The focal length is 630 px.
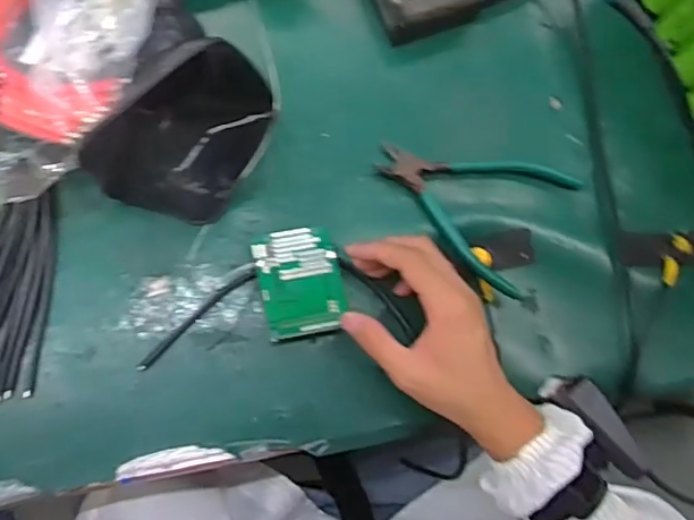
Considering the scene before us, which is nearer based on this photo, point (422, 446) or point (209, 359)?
point (209, 359)

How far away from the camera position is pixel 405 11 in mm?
509

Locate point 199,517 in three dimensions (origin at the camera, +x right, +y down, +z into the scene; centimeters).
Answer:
(-13.4, 23.0, 56.2)

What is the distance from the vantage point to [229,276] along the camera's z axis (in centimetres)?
47.6

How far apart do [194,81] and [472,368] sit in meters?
0.28

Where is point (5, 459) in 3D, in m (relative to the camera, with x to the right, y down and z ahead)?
(-0.239, 0.140, 0.422)

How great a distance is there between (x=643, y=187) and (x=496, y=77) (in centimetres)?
14.5

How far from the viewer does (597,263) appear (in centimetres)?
50.9

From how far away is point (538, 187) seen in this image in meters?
0.53

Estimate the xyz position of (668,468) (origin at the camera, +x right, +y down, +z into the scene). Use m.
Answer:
(0.620, 0.406, 1.335)

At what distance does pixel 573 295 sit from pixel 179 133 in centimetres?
32.5

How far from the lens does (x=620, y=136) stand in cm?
53.2

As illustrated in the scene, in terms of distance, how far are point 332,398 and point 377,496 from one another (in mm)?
209

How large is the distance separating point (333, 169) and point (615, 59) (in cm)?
24.1

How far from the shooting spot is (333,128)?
51.6cm

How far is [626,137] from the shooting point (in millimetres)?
532

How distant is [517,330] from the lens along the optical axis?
49.9 cm

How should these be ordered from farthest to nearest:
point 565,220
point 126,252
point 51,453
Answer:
point 565,220 → point 126,252 → point 51,453

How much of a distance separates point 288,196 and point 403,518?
1.084 ft

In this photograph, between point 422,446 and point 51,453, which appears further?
point 422,446

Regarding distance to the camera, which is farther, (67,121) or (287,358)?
(287,358)

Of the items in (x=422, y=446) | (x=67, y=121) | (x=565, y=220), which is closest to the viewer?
(x=67, y=121)

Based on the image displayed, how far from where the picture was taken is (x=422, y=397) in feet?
1.42
